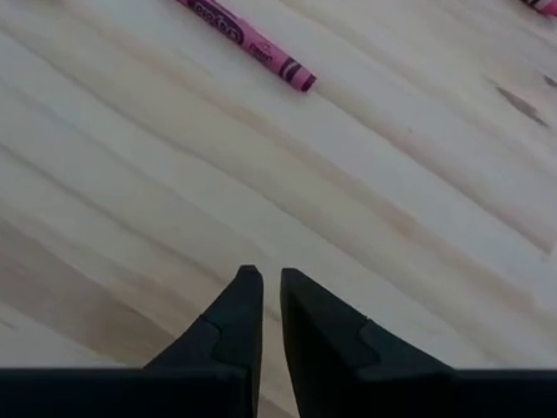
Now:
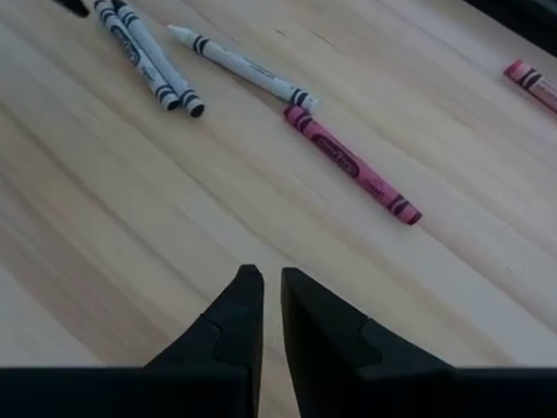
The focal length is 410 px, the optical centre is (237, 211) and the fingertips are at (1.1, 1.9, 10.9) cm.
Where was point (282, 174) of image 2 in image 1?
[158, 49]
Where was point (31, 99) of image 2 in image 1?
out of view
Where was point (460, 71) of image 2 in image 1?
out of view
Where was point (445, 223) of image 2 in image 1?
[340, 85]
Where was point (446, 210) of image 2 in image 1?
[341, 69]
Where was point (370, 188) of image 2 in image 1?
[257, 54]
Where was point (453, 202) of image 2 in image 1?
[349, 61]
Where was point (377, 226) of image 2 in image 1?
[271, 98]
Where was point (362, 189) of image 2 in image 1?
[249, 56]
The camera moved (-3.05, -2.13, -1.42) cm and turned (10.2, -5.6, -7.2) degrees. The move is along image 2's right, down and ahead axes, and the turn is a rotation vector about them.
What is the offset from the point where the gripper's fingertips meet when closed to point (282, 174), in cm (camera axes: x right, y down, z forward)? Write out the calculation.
Same point in image 1: (158, 49)
Lens distortion: small
With the camera's turn undone = (158, 49) rotated by (-10.2, 5.6, 7.2) degrees = (217, 124)
Parallax in x = 217 - 282 = -65 px
Pixels from centre = 217 - 237 = -20 px
Depth = (focal length · move right - pixels from centre · move ahead) / parallax = (410 · (-3.05) - (-20) · (-1.42)) / (-65) = (-1250.5 - 28.4) / (-65) = -1278.9 / (-65) = 19.7 cm
Right of the camera = (x - centre x) · depth / focal length = (282 - 237) · 19.7 / 410 = 2.2 cm
Down from the camera = (y - centre y) · depth / focal length = (174 - 211) · 19.7 / 410 = -1.8 cm
From the fingertips = (right, down, depth) - fingertips = (2.2, -1.8, 19.7) - (1.1, 1.9, 10.9) = (1.1, -3.7, 8.8) cm
Would closing now pinch that exact spot? no
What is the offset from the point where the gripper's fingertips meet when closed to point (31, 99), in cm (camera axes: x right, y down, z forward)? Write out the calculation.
Same point in image 1: out of view, so can't triangulate
Depth ≈ 21.1 cm
Right of the camera ≈ -10.7 cm
Down from the camera ≈ -5.9 cm
From the fingertips = (right, down, depth) - fingertips = (-10.7, -5.9, 21.1) - (1.1, 1.9, 10.9) = (-11.8, -7.8, 10.2) cm
Would closing now pinch that exact spot? no
